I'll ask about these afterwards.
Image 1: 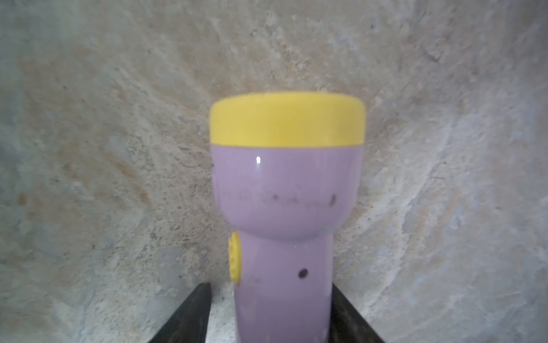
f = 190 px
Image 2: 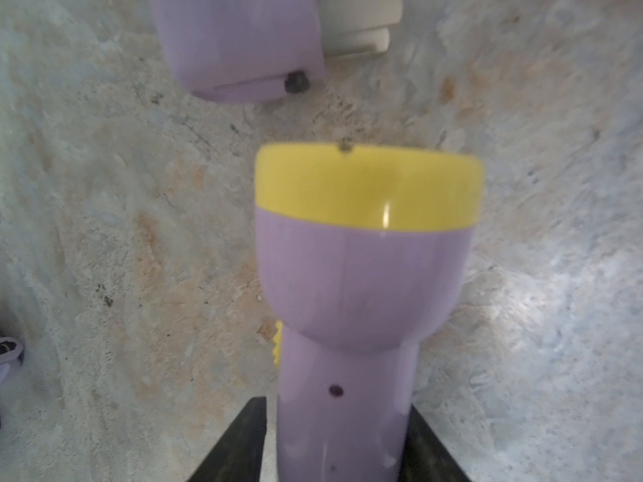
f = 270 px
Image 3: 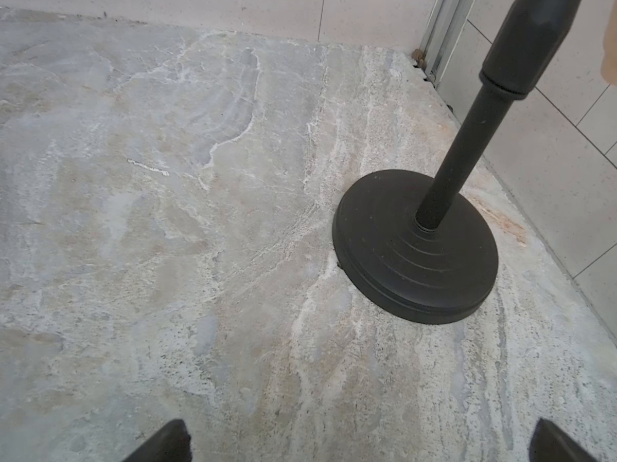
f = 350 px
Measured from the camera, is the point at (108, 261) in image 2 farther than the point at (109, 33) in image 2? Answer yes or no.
yes
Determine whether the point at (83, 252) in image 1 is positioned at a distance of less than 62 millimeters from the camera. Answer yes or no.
no
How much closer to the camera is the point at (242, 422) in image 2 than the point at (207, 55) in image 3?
284 millimeters
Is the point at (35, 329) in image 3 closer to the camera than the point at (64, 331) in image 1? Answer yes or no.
no
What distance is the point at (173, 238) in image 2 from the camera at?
108 millimeters
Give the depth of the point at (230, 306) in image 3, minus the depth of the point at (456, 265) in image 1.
100 millimeters
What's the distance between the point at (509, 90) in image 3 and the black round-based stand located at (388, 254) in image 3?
107 millimeters
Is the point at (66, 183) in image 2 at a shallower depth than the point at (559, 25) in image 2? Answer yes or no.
no
